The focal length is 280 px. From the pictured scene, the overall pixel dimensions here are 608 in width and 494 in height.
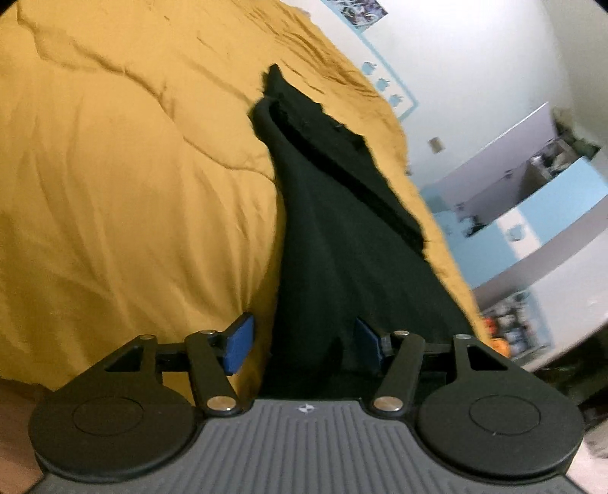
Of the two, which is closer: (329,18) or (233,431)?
(233,431)

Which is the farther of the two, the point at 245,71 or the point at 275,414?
the point at 245,71

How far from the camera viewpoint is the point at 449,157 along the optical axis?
2371 millimetres

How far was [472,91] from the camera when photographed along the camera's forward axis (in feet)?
6.009

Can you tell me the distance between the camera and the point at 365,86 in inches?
63.61

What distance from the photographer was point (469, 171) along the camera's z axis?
2.006 metres

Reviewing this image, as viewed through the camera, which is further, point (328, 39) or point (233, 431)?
point (328, 39)

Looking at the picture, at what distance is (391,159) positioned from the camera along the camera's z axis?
4.668ft

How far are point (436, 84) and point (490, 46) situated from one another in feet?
2.139

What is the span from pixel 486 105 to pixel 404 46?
2.993 ft

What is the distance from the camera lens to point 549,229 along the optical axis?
1545 mm

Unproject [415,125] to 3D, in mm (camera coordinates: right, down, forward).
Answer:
(898, -1093, 2129)

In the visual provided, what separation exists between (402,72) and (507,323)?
207.1 centimetres

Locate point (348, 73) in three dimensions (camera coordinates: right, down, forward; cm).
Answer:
(24.0, -111.1, 149.2)

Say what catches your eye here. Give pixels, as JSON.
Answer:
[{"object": "shirt", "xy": [342, 236]}]

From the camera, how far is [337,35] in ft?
5.107

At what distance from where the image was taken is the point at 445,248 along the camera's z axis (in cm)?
113.4

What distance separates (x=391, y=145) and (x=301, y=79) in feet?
3.171
